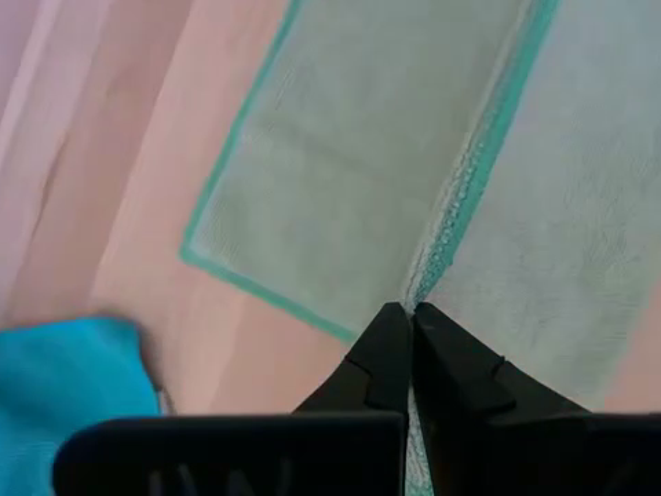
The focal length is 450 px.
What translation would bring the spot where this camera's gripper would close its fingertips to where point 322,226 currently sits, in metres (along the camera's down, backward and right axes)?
(-0.032, -0.135, -0.023)

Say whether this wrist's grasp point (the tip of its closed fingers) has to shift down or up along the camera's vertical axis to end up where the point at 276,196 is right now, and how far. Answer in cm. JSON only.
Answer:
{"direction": "up", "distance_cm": 4.9}

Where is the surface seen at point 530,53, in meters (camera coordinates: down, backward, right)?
(-0.100, -0.220, 0.103)

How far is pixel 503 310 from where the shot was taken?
22.2 centimetres

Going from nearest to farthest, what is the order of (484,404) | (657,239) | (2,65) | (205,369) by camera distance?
1. (484,404)
2. (657,239)
3. (205,369)
4. (2,65)

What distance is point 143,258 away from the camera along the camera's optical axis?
10.54 inches

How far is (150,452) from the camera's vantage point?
3.6 cm

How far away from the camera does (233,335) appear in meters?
0.254

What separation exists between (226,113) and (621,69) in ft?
0.687

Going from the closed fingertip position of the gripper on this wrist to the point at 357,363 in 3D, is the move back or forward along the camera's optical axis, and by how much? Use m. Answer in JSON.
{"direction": "back", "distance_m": 0.034}

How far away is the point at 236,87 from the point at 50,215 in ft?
0.454

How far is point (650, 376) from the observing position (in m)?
0.206

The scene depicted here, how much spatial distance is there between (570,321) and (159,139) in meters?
0.247

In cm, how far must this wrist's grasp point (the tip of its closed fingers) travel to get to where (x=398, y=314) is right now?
1.3

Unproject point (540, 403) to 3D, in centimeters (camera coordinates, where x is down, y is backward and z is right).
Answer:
(2.1, -5.9, 2.9)

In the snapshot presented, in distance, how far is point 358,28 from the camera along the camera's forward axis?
24.1 centimetres

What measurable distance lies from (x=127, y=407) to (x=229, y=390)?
0.059 meters

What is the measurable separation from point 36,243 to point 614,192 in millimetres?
329

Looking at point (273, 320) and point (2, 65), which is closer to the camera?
point (273, 320)

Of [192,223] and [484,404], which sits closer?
[484,404]

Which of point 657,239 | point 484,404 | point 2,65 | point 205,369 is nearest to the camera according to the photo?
point 484,404

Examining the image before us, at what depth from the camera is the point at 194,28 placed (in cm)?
26.3

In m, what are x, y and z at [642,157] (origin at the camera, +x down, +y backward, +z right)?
(-0.045, -0.208, 0.155)

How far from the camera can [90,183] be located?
27.6cm

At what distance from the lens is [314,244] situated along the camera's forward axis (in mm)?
245

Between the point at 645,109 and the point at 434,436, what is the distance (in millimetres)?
215
